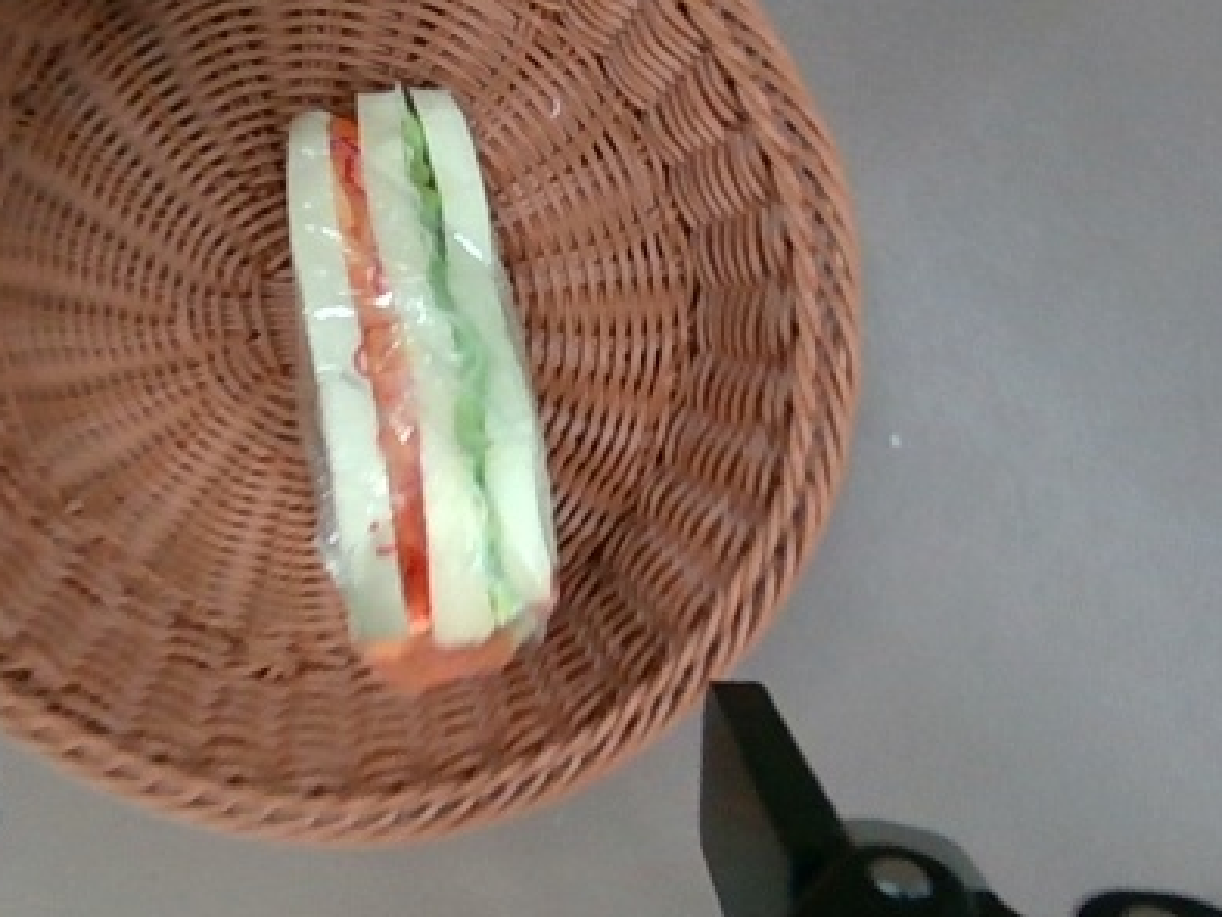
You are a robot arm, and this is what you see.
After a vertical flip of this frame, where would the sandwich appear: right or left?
left
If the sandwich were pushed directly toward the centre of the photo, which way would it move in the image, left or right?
right
